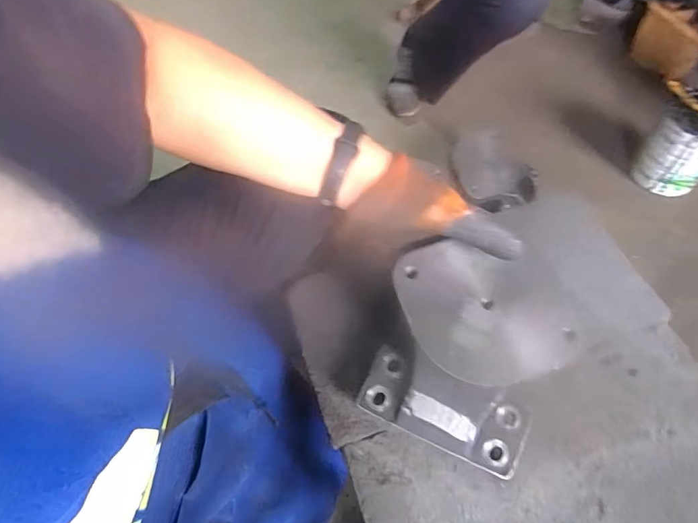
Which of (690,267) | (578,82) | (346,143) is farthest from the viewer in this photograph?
(578,82)

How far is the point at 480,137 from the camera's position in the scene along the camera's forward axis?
3.017 ft

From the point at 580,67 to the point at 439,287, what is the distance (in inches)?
37.35

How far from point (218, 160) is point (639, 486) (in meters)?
0.45

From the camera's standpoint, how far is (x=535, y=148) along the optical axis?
1.00 metres

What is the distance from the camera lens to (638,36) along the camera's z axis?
3.499 feet

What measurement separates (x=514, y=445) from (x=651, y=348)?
182 mm

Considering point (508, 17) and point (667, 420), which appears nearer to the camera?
point (667, 420)

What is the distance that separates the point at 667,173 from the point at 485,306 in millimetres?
695

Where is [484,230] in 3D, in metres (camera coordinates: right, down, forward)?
(0.110, -0.025, 0.371)

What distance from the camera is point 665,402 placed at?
0.41m

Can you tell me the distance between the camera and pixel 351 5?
1.40m

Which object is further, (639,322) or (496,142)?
(496,142)

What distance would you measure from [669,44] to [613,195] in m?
0.40

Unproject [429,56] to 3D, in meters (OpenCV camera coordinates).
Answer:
(0.164, -0.414, 0.950)

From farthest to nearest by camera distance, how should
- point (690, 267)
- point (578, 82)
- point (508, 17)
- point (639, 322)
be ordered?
point (578, 82) → point (690, 267) → point (508, 17) → point (639, 322)

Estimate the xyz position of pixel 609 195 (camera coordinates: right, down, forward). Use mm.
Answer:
(523, -132, 913)

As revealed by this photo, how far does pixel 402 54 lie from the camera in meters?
1.06

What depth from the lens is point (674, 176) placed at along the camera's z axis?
85.6 cm

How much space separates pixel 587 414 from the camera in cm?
41.6

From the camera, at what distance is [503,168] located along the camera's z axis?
0.89 m

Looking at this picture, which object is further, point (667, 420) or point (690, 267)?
point (690, 267)

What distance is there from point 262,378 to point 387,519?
0.610 ft
